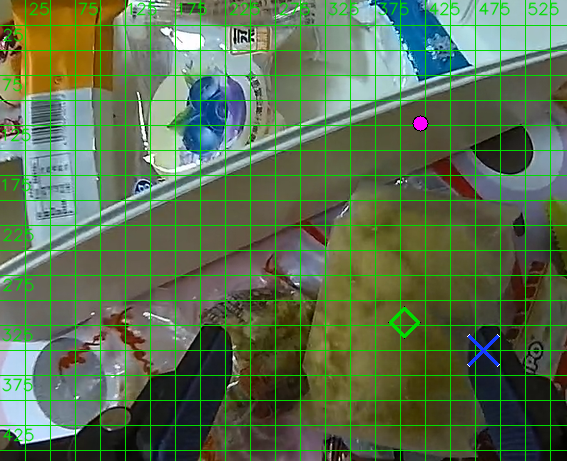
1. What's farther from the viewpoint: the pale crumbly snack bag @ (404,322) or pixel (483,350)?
pale crumbly snack bag @ (404,322)
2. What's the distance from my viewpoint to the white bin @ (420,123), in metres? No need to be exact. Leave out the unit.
0.14
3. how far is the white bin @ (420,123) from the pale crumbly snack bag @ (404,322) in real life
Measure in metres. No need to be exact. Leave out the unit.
0.07
